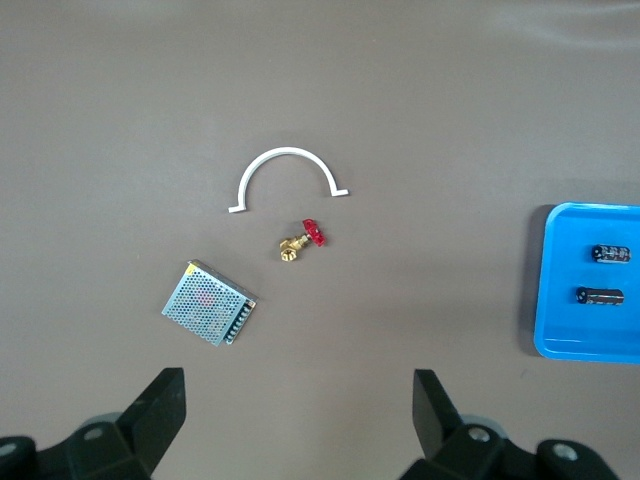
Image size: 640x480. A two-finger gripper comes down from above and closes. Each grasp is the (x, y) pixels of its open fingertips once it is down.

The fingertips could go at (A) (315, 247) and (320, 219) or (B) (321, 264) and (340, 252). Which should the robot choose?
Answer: A

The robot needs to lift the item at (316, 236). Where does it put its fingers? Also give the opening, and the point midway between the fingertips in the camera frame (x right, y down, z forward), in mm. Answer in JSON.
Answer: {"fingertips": [[305, 238], [324, 225]], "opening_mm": 38, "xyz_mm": [-14, -21, 650]}

